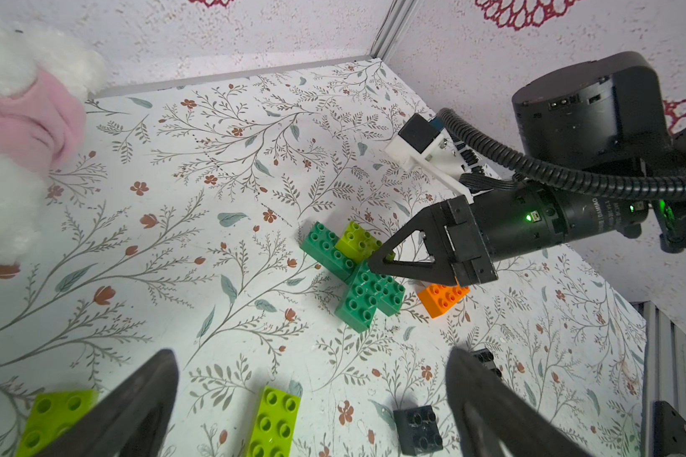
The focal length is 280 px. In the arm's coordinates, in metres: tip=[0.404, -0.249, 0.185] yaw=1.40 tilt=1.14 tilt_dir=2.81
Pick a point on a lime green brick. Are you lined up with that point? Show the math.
Lime green brick: pixel (275, 421)
Where the gripper would land, going straight down: (241, 403)
Gap right in the picture ≈ 0.025 m
Gap up in the picture ≈ -0.012 m
Picture right, in the arm's axes = (cos(yaw), sin(yaw)) = (cos(1.40), sin(1.40)) = (0.170, 0.985)
Picture up, in the arm's axes = (-sin(yaw), cos(yaw)) = (-0.985, 0.170)
Move = gap right * picture right + gap up * picture up = 0.025 * (0.170, 0.985) + (-0.012) * (-0.985, 0.170) = (0.016, 0.023) m
Target = tip + move = (0.404, -0.249) + (0.016, 0.023) = (0.420, -0.226) m
Length of the move = sqrt(0.016^2 + 0.023^2) = 0.028 m
Lined up (within 0.02 m)? 0.028 >= 0.02, so no
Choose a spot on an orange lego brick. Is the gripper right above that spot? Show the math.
Orange lego brick: pixel (440, 297)
Where the gripper would land, going straight down: (241, 403)
Gap right in the picture ≈ 0.221 m
Gap up in the picture ≈ 0.104 m
Picture right, in the arm's axes = (cos(yaw), sin(yaw)) = (cos(1.40), sin(1.40)) = (0.170, 0.985)
Picture up, in the arm's axes = (-sin(yaw), cos(yaw)) = (-0.985, 0.170)
Move = gap right * picture right + gap up * picture up = 0.221 * (0.170, 0.985) + 0.104 * (-0.985, 0.170) = (-0.065, 0.235) m
Target = tip + move = (0.404, -0.249) + (-0.065, 0.235) = (0.339, -0.014) m
Length of the move = sqrt((-0.065)^2 + 0.235^2) = 0.244 m
Lined up (within 0.02 m)? 0.244 >= 0.02, so no
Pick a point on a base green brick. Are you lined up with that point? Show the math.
Base green brick: pixel (319, 242)
Where the gripper would land, going straight down: (241, 403)
Gap right in the picture ≈ 0.062 m
Gap up in the picture ≈ 0.145 m
Picture right, in the arm's axes = (cos(yaw), sin(yaw)) = (cos(1.40), sin(1.40)) = (0.170, 0.985)
Picture up, in the arm's axes = (-sin(yaw), cos(yaw)) = (-0.985, 0.170)
Move = gap right * picture right + gap up * picture up = 0.062 * (0.170, 0.985) + 0.145 * (-0.985, 0.170) = (-0.132, 0.086) m
Target = tip + move = (0.404, -0.249) + (-0.132, 0.086) = (0.272, -0.163) m
Length of the move = sqrt((-0.132)^2 + 0.086^2) = 0.158 m
Lined up (within 0.02 m)? 0.158 >= 0.02, so no
